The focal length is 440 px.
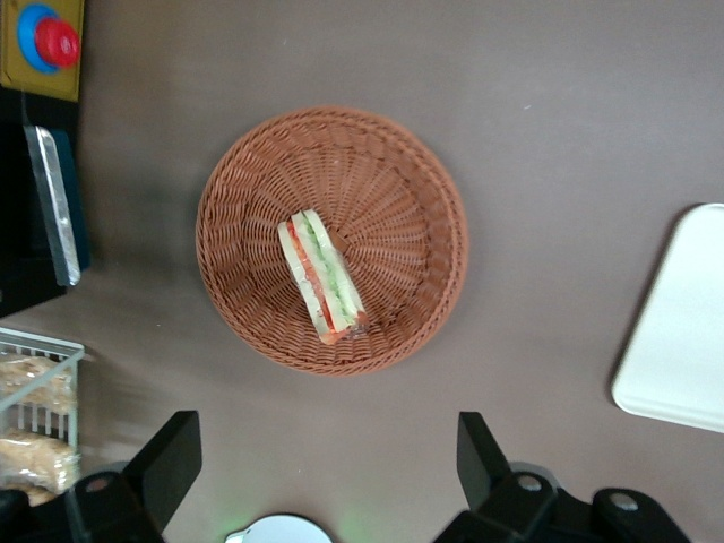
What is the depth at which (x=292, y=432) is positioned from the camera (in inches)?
23.61

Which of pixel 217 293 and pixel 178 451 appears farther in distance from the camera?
pixel 217 293

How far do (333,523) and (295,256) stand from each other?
0.419 meters

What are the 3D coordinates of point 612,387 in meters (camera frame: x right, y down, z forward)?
(0.306, 0.136, 0.539)

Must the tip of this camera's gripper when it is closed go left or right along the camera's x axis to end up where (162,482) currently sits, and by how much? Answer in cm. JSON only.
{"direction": "left", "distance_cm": 4.4}

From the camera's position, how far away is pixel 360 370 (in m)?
0.504

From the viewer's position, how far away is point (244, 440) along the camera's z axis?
2.001ft

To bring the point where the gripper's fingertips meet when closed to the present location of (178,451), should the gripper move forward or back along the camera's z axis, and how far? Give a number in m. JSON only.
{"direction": "back", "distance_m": 0.033}

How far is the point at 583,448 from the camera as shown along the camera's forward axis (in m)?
0.572

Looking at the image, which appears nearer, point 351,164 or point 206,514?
point 351,164

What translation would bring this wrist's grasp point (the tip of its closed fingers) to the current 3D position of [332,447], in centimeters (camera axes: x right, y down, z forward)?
(-3.3, 18.1, 43.8)

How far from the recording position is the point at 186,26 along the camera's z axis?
465 millimetres

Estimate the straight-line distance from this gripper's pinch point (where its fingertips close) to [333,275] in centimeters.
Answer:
28.9

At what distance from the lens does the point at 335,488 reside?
62.0 centimetres

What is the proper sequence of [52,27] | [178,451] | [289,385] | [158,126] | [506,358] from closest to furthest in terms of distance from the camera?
[178,451]
[52,27]
[158,126]
[506,358]
[289,385]

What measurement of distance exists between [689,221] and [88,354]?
0.755 m

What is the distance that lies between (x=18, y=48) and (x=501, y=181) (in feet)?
1.581

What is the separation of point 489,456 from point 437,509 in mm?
577

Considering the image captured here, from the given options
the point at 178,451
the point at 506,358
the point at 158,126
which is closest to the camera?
the point at 178,451

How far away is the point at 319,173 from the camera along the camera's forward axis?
1.612ft

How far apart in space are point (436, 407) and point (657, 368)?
0.272 m

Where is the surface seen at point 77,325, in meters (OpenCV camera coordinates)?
(-0.381, 0.063, 0.578)

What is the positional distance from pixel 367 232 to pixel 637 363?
36.4 centimetres

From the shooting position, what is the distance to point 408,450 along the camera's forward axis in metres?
0.593

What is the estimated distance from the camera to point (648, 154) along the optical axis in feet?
1.526

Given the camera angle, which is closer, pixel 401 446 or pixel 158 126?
pixel 158 126

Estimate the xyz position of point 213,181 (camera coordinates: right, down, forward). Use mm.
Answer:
(-161, -102, 464)
